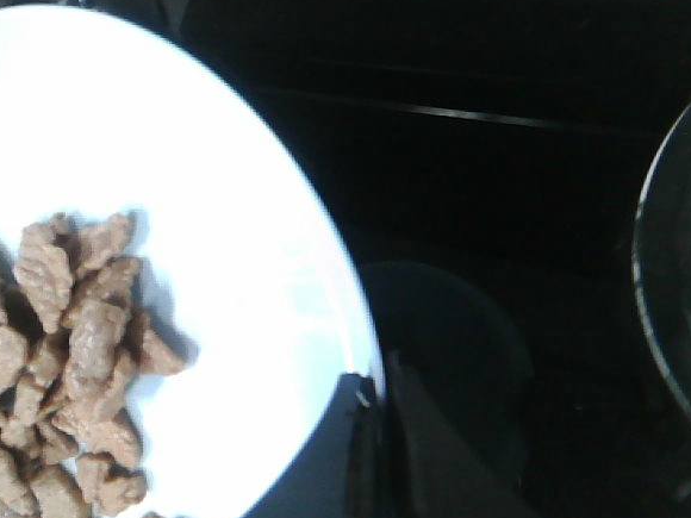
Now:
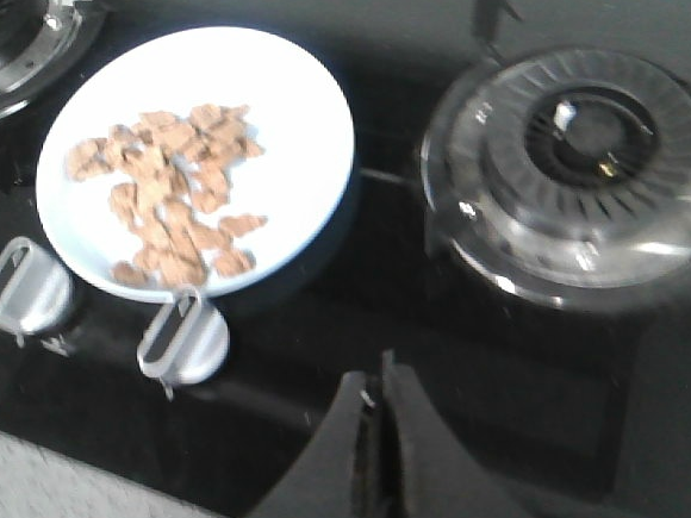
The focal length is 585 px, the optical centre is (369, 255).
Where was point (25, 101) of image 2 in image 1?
hidden
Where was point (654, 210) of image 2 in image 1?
out of view
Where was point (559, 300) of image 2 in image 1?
out of view
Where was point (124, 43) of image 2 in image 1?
hidden
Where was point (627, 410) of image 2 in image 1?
out of view
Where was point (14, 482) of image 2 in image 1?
out of view
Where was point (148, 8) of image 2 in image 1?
[206, 33]
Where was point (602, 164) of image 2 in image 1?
out of view
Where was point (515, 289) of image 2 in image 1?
out of view
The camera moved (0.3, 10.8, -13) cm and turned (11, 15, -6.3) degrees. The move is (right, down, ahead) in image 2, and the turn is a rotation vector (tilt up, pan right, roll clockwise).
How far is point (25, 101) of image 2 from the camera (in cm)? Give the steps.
Same point in image 1: hidden, so can't triangulate
Depth by eye ~ 39.8 cm
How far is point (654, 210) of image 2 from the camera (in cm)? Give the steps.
Same point in image 1: out of view, so can't triangulate
Depth by eye ~ 30.0 cm
